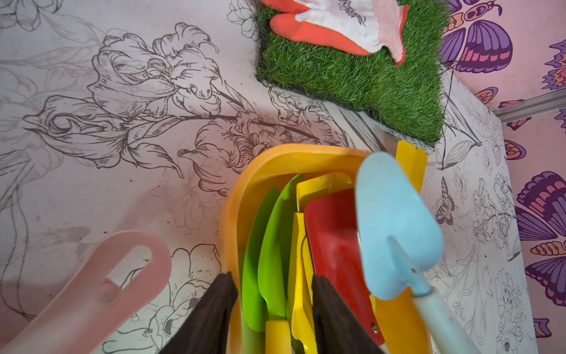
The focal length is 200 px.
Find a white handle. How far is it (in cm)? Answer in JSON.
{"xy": [452, 341], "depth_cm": 11.1}
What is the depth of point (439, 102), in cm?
32.2
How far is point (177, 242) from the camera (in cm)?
14.5
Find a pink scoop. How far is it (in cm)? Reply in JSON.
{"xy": [91, 307], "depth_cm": 9.5}
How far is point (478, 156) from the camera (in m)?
0.441
